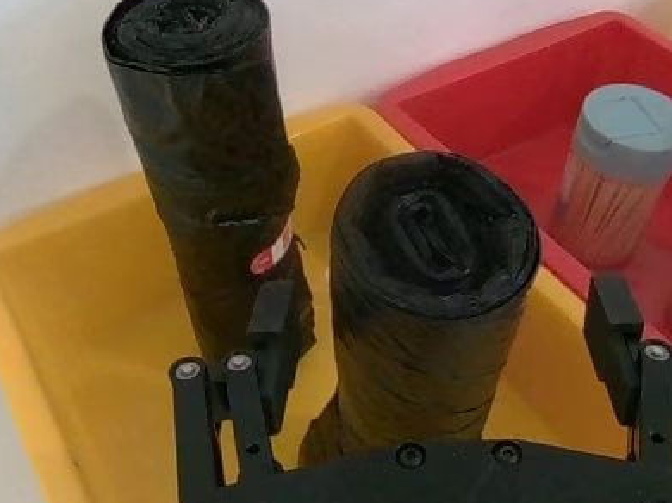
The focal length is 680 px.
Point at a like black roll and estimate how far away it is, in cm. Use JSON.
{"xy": [211, 123], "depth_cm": 18.9}
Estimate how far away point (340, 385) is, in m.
0.177
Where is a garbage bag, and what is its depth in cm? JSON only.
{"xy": [426, 252], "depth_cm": 14.0}
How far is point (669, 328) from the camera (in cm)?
33.0
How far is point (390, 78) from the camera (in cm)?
34.8
